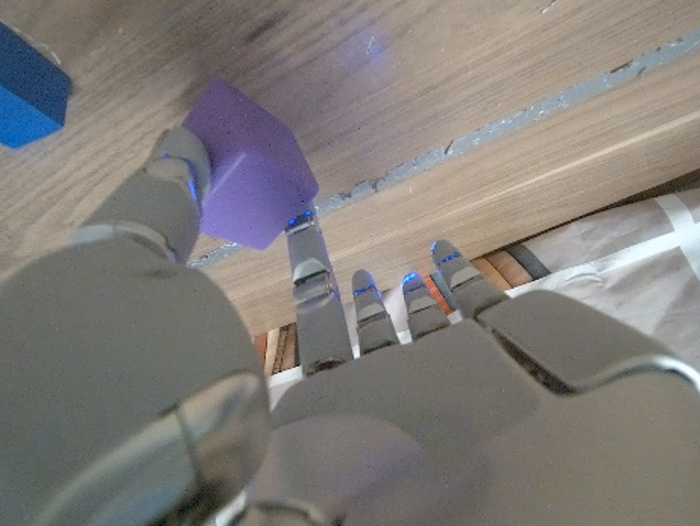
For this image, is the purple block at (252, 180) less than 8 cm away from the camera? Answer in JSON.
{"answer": false}
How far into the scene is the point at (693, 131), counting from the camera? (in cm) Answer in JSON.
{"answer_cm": 28.5}
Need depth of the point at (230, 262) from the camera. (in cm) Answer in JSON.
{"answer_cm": 32.7}
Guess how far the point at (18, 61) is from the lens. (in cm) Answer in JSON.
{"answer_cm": 13.1}
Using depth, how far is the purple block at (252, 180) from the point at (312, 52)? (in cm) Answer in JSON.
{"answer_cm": 6.9}
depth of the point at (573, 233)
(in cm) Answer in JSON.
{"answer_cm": 40.6}
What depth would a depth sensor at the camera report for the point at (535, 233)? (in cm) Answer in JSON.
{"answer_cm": 42.9}
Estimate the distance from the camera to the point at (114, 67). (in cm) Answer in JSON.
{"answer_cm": 15.0}
